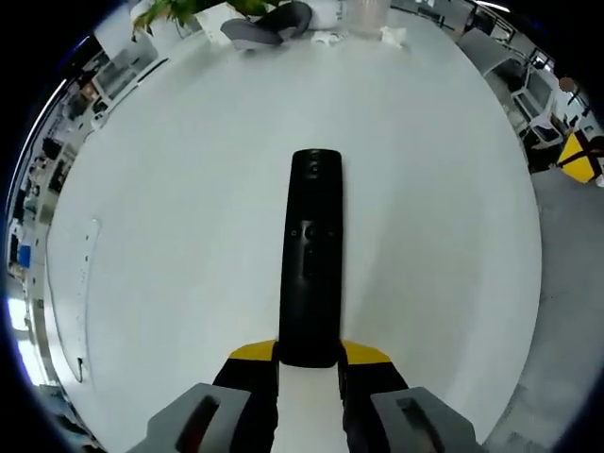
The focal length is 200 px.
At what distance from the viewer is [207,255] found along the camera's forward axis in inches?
5.45

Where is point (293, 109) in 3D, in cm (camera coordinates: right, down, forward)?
(-1.8, -13.2, 16.7)

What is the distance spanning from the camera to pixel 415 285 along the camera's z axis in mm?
127

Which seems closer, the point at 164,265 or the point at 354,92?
the point at 164,265

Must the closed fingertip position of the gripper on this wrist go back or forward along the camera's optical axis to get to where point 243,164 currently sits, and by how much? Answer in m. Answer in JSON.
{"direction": "forward", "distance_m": 0.030}

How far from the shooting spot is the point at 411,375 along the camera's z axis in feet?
0.368

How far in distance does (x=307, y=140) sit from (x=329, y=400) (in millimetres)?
209

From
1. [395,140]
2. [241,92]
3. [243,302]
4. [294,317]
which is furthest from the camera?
[241,92]

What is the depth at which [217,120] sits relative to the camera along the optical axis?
171 millimetres

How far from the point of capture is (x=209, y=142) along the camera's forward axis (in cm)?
16.4

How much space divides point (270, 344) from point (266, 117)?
19.3 centimetres

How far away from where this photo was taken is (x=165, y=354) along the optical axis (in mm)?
121

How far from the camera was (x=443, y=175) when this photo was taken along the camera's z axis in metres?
0.145

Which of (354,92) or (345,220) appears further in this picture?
(354,92)

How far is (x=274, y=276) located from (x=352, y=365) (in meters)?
0.079

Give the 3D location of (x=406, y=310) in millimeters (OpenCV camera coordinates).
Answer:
(66, 47, 124)

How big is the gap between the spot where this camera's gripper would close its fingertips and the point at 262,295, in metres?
0.035

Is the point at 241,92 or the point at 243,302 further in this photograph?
the point at 241,92

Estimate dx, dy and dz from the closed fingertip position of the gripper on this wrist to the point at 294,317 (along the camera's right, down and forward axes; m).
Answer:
(-0.007, -0.008, -0.016)

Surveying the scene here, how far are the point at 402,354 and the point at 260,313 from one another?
0.106 meters

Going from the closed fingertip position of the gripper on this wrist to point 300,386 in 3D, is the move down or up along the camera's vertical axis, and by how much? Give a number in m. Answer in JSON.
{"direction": "down", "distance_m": 0.052}

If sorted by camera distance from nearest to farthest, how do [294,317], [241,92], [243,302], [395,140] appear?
[294,317]
[243,302]
[395,140]
[241,92]

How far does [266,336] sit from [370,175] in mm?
143

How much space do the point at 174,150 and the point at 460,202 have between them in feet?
0.968

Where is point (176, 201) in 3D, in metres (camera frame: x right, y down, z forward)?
(-0.127, -0.038, 0.151)

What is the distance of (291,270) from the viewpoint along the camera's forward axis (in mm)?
115

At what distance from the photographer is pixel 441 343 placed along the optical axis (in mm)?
116
